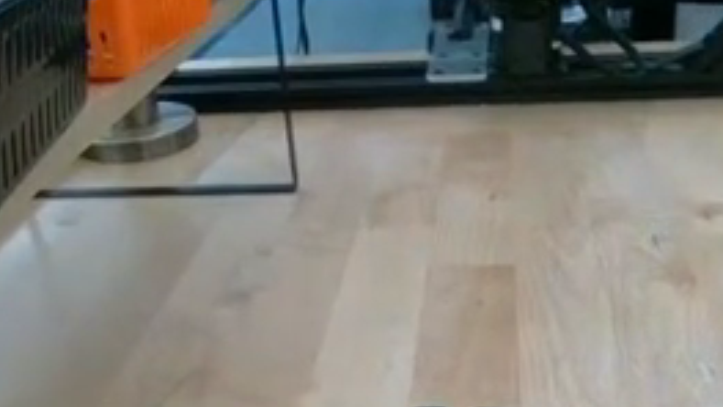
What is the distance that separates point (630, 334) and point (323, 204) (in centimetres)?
24.6

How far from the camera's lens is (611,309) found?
457mm

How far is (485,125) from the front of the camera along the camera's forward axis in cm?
73.5

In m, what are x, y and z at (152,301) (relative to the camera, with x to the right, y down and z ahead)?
(-0.118, 0.056, 0.505)

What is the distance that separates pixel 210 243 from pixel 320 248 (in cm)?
7.4

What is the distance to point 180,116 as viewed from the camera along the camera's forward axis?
0.764m

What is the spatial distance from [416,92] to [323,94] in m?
0.085

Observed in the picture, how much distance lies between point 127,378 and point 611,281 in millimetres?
260

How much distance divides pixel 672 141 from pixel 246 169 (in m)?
0.321

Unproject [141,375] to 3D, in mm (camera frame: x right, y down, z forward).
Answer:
(-109, 85, 436)

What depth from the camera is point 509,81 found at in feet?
2.556

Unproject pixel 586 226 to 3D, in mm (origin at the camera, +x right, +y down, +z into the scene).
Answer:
(139, 15, 546)

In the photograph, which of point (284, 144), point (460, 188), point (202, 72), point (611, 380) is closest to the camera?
point (611, 380)

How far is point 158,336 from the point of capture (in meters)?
0.469

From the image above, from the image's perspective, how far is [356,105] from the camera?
80.9 centimetres

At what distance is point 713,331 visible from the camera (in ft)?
1.411

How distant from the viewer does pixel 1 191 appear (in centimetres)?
23.6

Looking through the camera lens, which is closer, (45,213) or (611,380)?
(611,380)

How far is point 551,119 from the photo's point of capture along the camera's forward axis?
737 mm

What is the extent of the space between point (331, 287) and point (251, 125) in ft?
1.021

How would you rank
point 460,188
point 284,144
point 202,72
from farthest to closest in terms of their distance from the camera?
point 202,72 > point 284,144 > point 460,188

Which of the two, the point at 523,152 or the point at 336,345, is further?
the point at 523,152

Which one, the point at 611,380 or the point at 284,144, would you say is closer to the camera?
the point at 611,380
